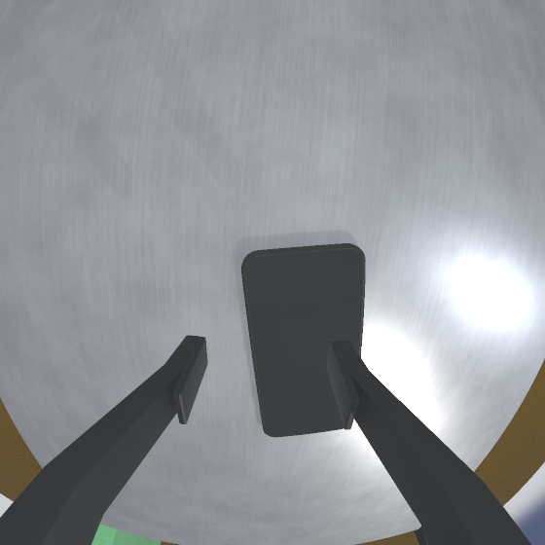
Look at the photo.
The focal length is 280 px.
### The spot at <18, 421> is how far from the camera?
Roughly 8.2 inches.

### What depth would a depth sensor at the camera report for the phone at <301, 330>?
Depth: 6.6 inches.

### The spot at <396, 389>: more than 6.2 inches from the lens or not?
yes

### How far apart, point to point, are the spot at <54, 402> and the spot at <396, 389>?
They're about 12.6 inches apart.

